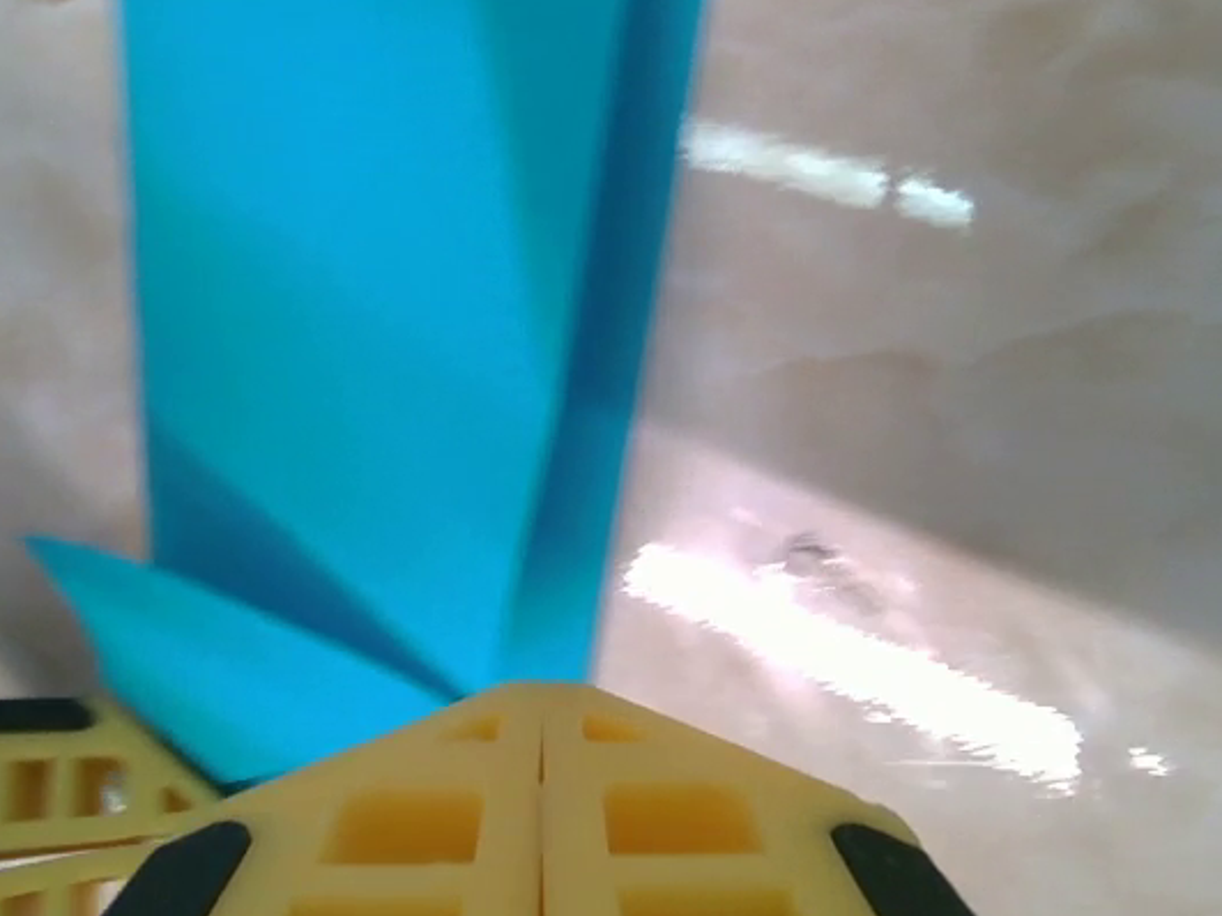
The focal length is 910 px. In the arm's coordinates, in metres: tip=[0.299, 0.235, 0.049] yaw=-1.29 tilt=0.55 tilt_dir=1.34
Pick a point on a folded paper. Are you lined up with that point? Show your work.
Folded paper: pixel (360, 238)
Going straight down, the gripper lands at: (682, 581)
Offset right in the picture ≈ -0.051 m
Offset up in the picture ≈ 0.048 m
Picture right, in the arm's axes = (cos(yaw), sin(yaw)) = (cos(-1.29), sin(-1.29)) = (0.277, -0.961)
Picture up, in the arm's axes = (-sin(yaw), cos(yaw)) = (0.961, 0.277)
Move = offset right × picture right + offset up × picture up = -0.051 × (0.277, -0.961) + 0.048 × (0.961, 0.277) = (0.032, 0.062) m
Goal = tip + move = (0.299, 0.235) + (0.032, 0.062) = (0.331, 0.297) m
Distance to move = √(0.032² + 0.062²) = 0.070 m
Lined up (within 0.02 m)? 0.070 ≥ 0.02, so no
